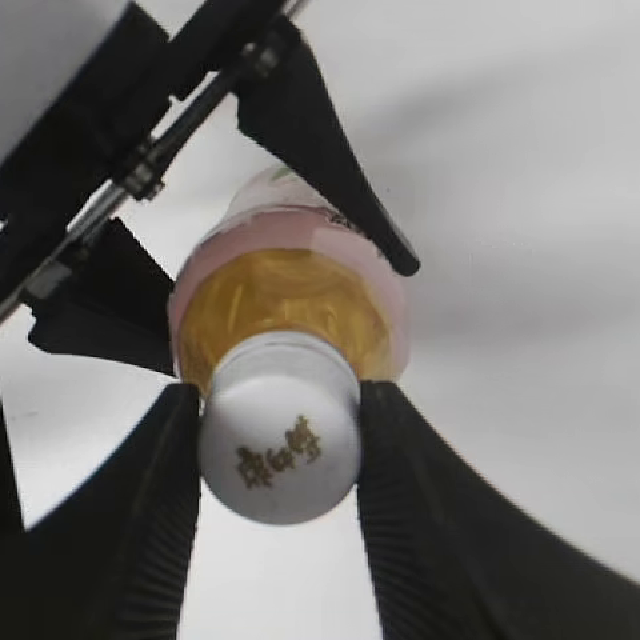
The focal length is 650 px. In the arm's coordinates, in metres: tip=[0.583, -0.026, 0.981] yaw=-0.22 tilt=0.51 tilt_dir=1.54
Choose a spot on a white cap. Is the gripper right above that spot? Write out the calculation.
White cap: at (279, 446)
Spot straight below the gripper: (281, 432)
Error right in the image ≈ 0.000 m
Error up in the image ≈ -0.001 m
Image right, in the arm's axes = (cos(yaw), sin(yaw)) = (cos(-0.22), sin(-0.22)) = (0.976, -0.218)
Image up, in the arm's axes = (-sin(yaw), cos(yaw)) = (0.218, 0.976)
Move = error right · image right + error up · image up = 0.000 · (0.976, -0.218) + (-0.001) · (0.218, 0.976) = (0.000, -0.001) m
Goal = tip + move = (0.583, -0.026) + (0.000, -0.001) = (0.583, -0.027) m
Length of the move = √(0.000² + (-0.001)²) = 0.001 m
Lined up (within 0.02 m)? 0.001 < 0.02, so yes
